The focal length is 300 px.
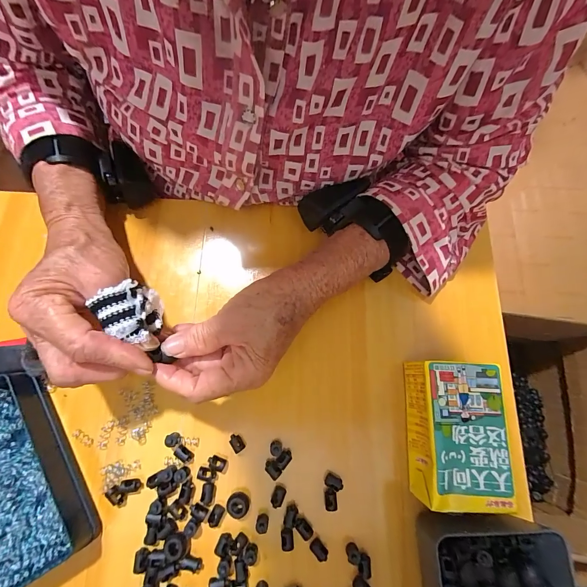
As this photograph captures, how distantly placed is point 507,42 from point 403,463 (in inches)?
12.08

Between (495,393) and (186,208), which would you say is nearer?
(495,393)

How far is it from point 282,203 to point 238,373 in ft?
0.593

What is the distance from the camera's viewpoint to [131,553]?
23.9 cm

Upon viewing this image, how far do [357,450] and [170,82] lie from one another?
0.324 metres

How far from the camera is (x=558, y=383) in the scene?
2.165 ft

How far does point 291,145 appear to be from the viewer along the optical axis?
0.790ft

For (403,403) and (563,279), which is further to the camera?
(563,279)

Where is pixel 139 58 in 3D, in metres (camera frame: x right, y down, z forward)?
(-0.104, -0.158, 0.205)

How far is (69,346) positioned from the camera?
7.35 inches

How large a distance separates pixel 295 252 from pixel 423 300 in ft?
0.450

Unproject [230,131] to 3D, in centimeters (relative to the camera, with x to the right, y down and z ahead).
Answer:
(-4.7, -12.1, 22.7)

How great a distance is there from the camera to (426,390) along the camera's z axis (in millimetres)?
239

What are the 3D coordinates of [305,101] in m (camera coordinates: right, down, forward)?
(0.008, -0.130, 0.205)

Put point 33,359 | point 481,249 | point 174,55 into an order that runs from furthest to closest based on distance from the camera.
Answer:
point 481,249
point 33,359
point 174,55

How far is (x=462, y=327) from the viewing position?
292 mm

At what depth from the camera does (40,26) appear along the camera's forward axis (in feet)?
0.736

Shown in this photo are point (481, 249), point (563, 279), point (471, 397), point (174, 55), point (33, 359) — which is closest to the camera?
point (174, 55)

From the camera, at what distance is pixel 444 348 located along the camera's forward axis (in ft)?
0.928

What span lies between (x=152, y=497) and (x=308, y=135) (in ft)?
1.036

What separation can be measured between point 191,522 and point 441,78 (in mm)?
361

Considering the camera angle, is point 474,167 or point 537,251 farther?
point 537,251

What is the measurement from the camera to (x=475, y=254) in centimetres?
31.0
